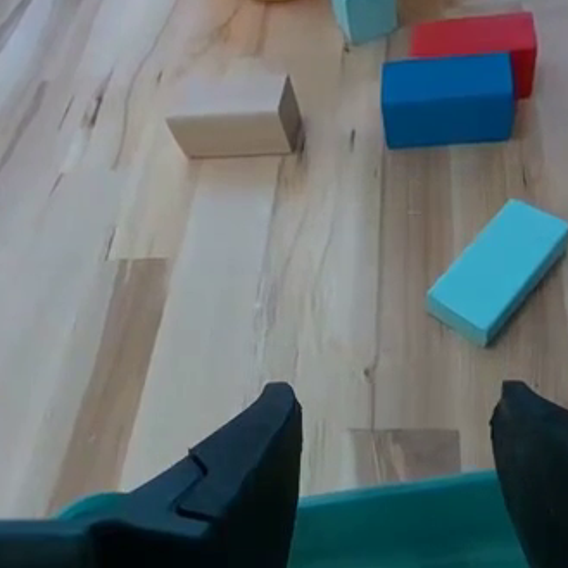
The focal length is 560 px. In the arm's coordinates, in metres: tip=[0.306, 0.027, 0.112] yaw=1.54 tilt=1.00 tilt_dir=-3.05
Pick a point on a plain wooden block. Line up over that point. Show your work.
Plain wooden block: pixel (233, 116)
Where the gripper would land: (417, 500)
Gap right in the picture ≈ -0.075 m
Gap up in the picture ≈ 0.191 m
Picture right, in the arm's axes = (cos(yaw), sin(yaw)) = (cos(1.54), sin(1.54)) = (0.031, 1.000)
Picture up, in the arm's axes = (-sin(yaw), cos(yaw)) = (-1.000, 0.031)
Move = gap right × picture right + gap up × picture up = -0.075 × (0.031, 1.000) + 0.191 × (-1.000, 0.031) = (-0.193, -0.069) m
Target = tip + move = (0.306, 0.027) + (-0.193, -0.069) = (0.113, -0.042) m
Distance to move = √((-0.193)² + (-0.069)²) = 0.205 m
Already lined up (within 0.02 m)? 0.205 ≥ 0.02, so no
